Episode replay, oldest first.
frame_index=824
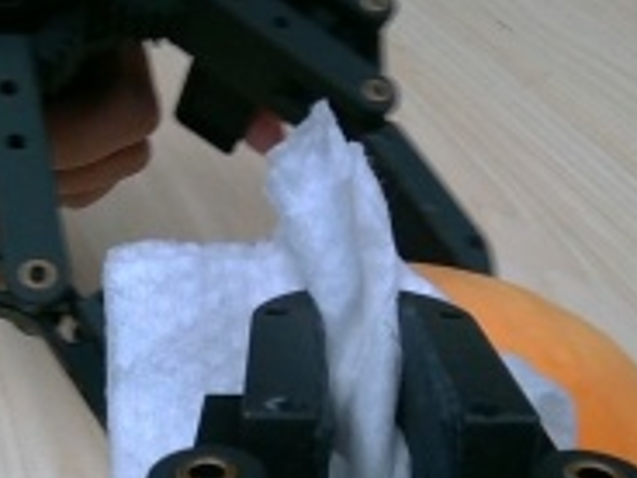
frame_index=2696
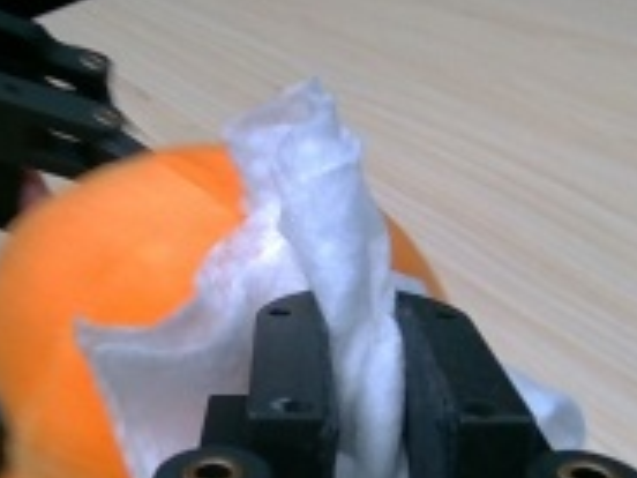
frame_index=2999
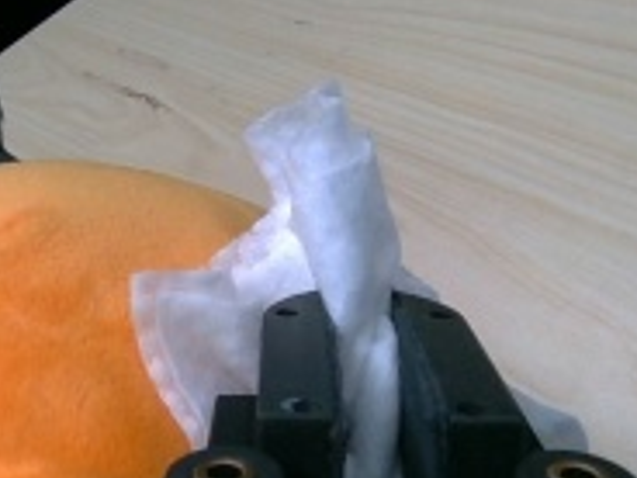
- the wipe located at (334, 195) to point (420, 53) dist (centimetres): 23.6
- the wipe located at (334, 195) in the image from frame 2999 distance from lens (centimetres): 11.5
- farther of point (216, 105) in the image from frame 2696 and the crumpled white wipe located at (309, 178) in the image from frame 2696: point (216, 105) in the image from frame 2696
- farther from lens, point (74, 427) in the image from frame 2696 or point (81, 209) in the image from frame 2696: point (81, 209) in the image from frame 2696
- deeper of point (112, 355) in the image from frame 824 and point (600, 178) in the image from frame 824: point (600, 178) in the image from frame 824
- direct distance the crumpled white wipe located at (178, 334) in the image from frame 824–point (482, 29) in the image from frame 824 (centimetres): 33.2
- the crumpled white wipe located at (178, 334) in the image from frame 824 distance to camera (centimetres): 10.0
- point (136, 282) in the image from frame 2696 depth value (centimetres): 11.8
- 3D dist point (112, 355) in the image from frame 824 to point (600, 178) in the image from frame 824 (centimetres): 26.1
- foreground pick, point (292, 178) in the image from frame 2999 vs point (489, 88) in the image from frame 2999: point (292, 178) in the image from frame 2999
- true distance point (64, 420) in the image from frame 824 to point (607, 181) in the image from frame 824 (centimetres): 22.9
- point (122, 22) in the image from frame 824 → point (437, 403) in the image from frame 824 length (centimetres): 11.2
